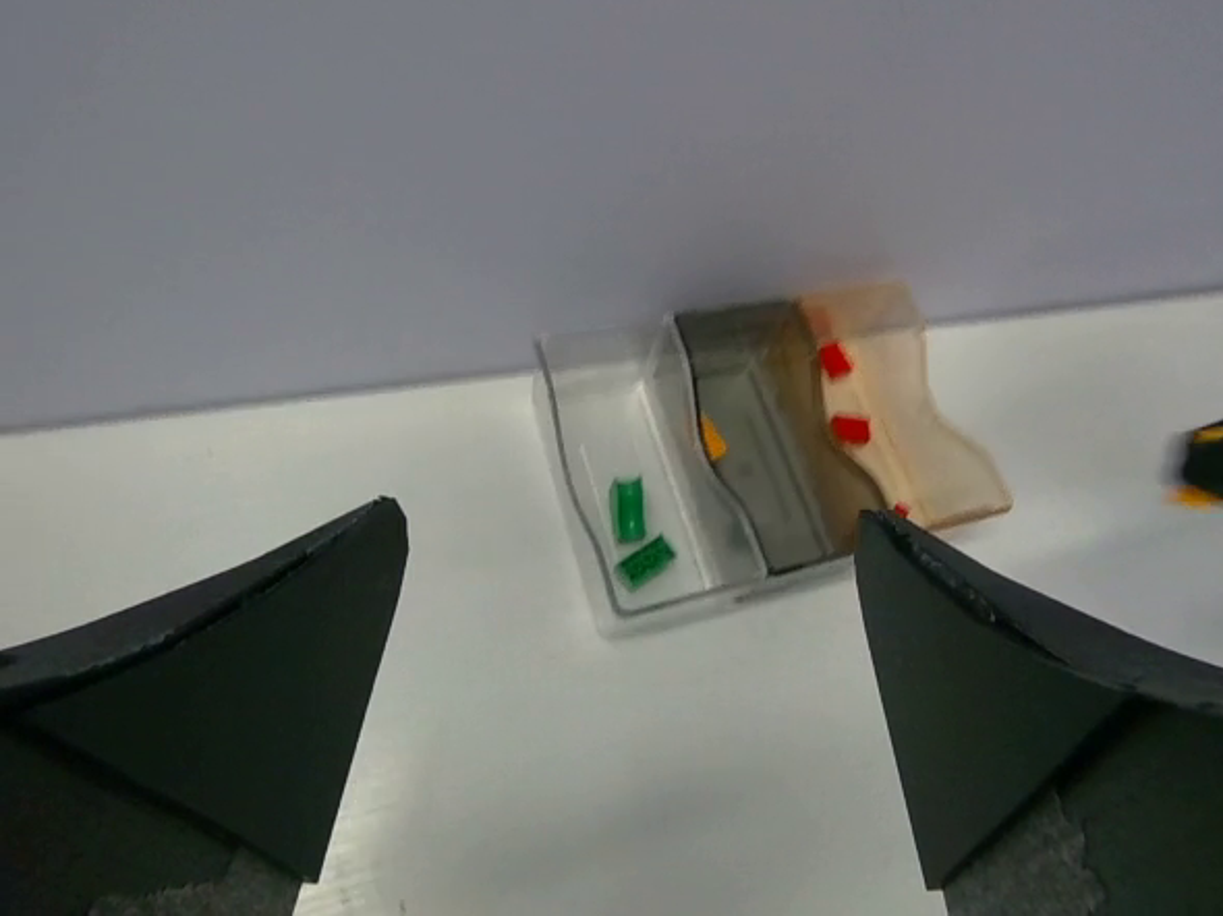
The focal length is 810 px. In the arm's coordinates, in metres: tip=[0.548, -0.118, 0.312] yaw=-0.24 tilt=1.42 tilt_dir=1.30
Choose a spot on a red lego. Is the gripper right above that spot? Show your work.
Red lego: pixel (850, 427)
Spot straight below the gripper: (509, 753)
Error right in the picture ≈ 0.196 m
Error up in the picture ≈ 0.206 m
Picture right, in the arm's axes = (cos(yaw), sin(yaw)) = (cos(-0.24), sin(-0.24)) = (0.971, -0.238)
Picture up, in the arm's axes = (-sin(yaw), cos(yaw)) = (0.238, 0.971)
Move = error right · picture right + error up · picture up = 0.196 · (0.971, -0.238) + 0.206 · (0.238, 0.971) = (0.239, 0.153) m
New position = tip + move = (0.548, -0.118) + (0.239, 0.153) = (0.787, 0.035) m
Distance to move = √(0.239² + 0.153²) = 0.284 m
Lined up (within 0.02 m)? 0.284 ≥ 0.02, so no
